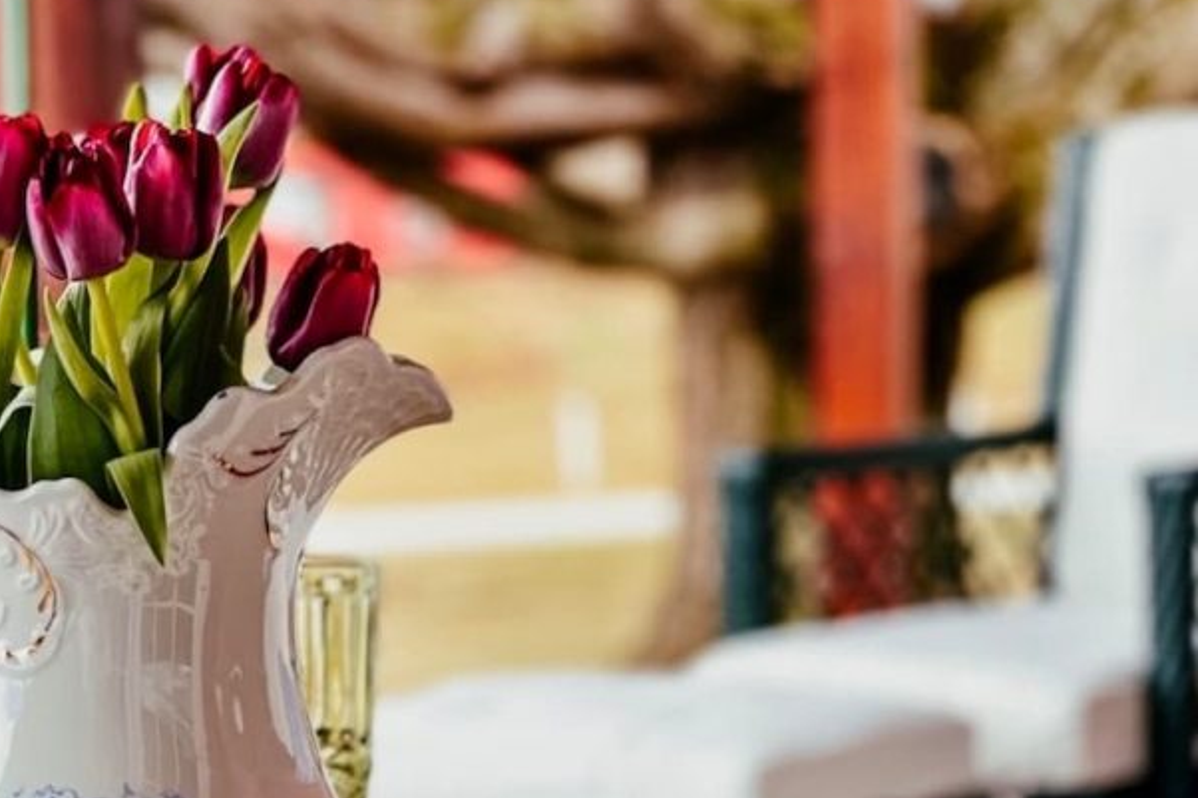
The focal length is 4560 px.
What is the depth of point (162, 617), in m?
1.63
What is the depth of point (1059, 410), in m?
4.31
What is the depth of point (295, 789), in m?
1.67
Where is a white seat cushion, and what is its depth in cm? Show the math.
Position in the image: (659, 757)
Edges: (377, 753), (968, 757)
Apparent span = sqrt((968 - 377)^2 + (757 - 753)^2) = 591 px
Actual span ≈ 43.0 cm
Distance from the camera = focal length * actual span / apparent span = 4560 * 43.0 / 591 = 331.8 cm
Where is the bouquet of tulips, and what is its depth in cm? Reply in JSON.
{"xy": [98, 273], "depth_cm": 155.0}
